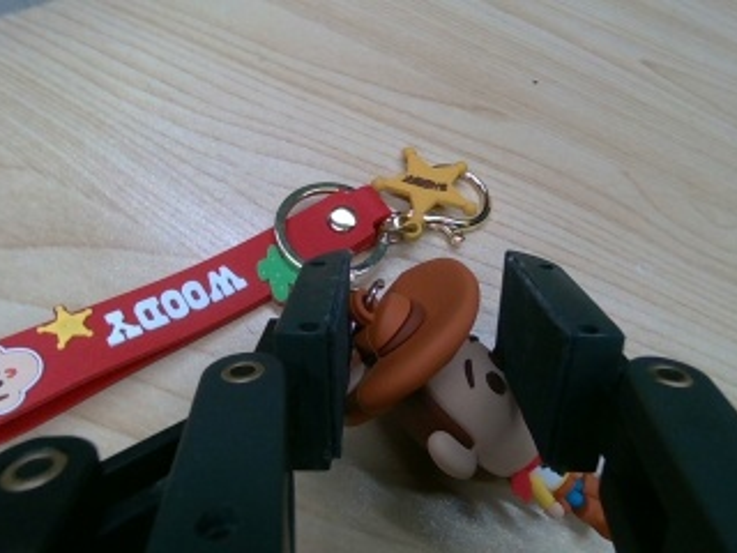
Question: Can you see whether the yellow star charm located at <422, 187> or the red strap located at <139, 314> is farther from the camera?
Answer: The yellow star charm.

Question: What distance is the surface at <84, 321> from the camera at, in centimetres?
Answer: Roughly 11.0 centimetres.

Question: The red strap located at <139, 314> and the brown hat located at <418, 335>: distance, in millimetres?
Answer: Roughly 68 millimetres.

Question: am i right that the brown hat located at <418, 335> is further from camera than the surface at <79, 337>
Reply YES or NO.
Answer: NO.

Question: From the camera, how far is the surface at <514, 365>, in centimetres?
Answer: Roughly 9.0 centimetres.

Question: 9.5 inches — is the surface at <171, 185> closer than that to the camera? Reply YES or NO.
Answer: YES.

